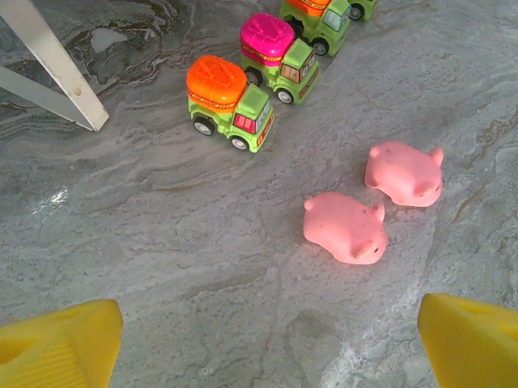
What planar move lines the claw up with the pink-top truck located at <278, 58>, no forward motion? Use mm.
6 to the right / 64 up

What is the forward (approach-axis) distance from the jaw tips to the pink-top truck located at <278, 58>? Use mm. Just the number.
128

